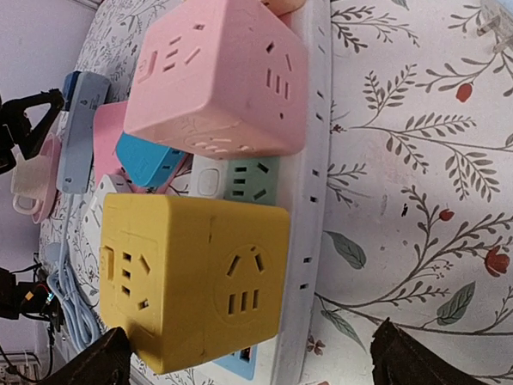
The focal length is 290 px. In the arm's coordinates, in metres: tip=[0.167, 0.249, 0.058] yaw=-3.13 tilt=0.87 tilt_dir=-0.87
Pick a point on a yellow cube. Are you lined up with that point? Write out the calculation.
Yellow cube: at (192, 266)
Spot straight below the gripper: (323, 313)
Error right in the image: about -0.007 m
Error up in the image: about 0.029 m
Image right, in the arm's axes = (cos(yaw), sin(yaw)) = (cos(-3.13), sin(-3.13)) = (-1.000, -0.012)
Image up, in the arm's axes = (-sin(yaw), cos(yaw)) = (0.012, -1.000)
Move = error right * image right + error up * image up = -0.007 * (-1.000, -0.012) + 0.029 * (0.012, -1.000) = (0.007, -0.029) m
Target = tip + move = (0.167, 0.249) + (0.007, -0.029) = (0.174, 0.220) m
Distance to move = sqrt(0.007^2 + (-0.029)^2) = 0.030 m
Lined up (within 0.02 m)? 0.030 >= 0.02, so no
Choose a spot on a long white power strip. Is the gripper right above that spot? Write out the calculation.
Long white power strip: at (278, 357)
Spot straight below the gripper: (323, 313)
Error right in the image: about -0.010 m
Error up in the image: about -0.017 m
Image right, in the arm's axes = (cos(yaw), sin(yaw)) = (cos(-3.13), sin(-3.13)) = (-1.000, -0.012)
Image up, in the arm's axes = (-sin(yaw), cos(yaw)) = (0.012, -1.000)
Move = error right * image right + error up * image up = -0.010 * (-1.000, -0.012) + (-0.017) * (0.012, -1.000) = (0.010, 0.017) m
Target = tip + move = (0.167, 0.249) + (0.010, 0.017) = (0.177, 0.266) m
Distance to move = sqrt(0.010^2 + 0.017^2) = 0.01972 m
Lined up (within 0.02 m)? 0.01972 < 0.02, so yes
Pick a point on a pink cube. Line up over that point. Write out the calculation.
Pink cube: at (219, 90)
Spot straight below the gripper: (323, 313)
Error right in the image: about 0.007 m, after correcting for the viewing angle (in raw pixels, the point is left of the landing spot)
Error up in the image: about 0.082 m
Image right, in the arm's axes = (cos(yaw), sin(yaw)) = (cos(-3.13), sin(-3.13)) = (-1.000, -0.012)
Image up, in the arm's axes = (-sin(yaw), cos(yaw)) = (0.012, -1.000)
Move = error right * image right + error up * image up = 0.007 * (-1.000, -0.012) + 0.082 * (0.012, -1.000) = (-0.006, -0.082) m
Target = tip + move = (0.167, 0.249) + (-0.006, -0.082) = (0.161, 0.167) m
Distance to move = sqrt((-0.006)^2 + (-0.082)^2) = 0.082 m
Lined up to begin with (within 0.02 m)? 0.082 >= 0.02, so no
